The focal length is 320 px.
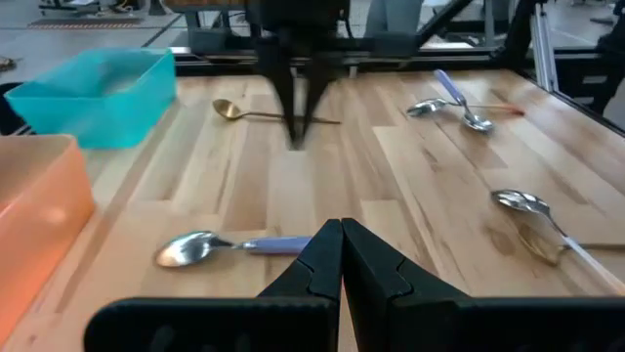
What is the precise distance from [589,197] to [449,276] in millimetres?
194

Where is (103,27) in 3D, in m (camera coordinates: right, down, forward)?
(-2.607, -1.862, 3.857)

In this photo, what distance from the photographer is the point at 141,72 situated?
19.58 inches

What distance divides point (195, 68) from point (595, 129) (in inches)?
24.23

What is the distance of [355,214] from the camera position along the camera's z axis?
0.289 meters

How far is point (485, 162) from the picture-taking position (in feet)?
1.169

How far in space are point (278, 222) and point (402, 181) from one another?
137mm

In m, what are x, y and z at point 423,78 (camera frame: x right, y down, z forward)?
(0.191, -0.177, 0.555)

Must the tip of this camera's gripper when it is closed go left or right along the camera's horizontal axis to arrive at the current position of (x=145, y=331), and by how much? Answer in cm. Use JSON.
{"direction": "left", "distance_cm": 2.9}

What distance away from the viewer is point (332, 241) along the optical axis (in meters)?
0.085

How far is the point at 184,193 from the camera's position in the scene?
1.022 ft

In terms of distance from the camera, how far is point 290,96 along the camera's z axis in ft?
0.878

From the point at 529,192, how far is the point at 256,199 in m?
0.273

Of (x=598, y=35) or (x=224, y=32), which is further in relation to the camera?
(x=598, y=35)

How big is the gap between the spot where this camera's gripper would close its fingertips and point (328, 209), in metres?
0.186

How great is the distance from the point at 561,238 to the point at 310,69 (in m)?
0.255

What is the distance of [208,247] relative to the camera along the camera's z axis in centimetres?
25.0

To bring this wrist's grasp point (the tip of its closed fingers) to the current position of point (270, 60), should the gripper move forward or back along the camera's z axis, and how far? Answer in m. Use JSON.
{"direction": "forward", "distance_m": 0.143}

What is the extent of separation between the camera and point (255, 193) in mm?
312

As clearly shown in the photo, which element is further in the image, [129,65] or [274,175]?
[129,65]

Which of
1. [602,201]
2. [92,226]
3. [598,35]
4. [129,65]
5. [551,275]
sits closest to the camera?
[551,275]

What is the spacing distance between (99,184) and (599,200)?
1.639ft

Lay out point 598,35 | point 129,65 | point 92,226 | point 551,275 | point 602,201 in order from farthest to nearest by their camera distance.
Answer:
point 598,35 > point 129,65 > point 602,201 > point 92,226 > point 551,275

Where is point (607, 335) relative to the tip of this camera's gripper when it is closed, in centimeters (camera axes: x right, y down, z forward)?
(2.4, -0.1, -7.3)

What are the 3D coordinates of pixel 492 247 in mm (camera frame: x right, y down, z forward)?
(147, 57, 260)

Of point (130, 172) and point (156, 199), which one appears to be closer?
point (156, 199)

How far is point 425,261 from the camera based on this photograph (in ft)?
0.816
